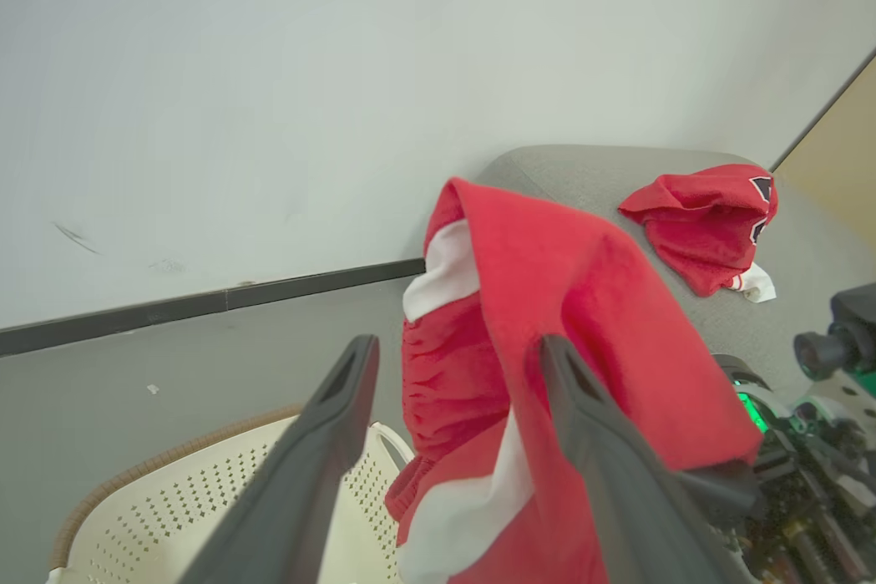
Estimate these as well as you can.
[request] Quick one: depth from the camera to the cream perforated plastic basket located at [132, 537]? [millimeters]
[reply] 364
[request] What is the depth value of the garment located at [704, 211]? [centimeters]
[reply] 47.8
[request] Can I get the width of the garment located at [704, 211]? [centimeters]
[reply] 14.8
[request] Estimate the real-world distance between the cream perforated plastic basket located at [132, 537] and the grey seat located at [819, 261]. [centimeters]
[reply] 101.5
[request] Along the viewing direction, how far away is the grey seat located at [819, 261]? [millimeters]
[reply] 697
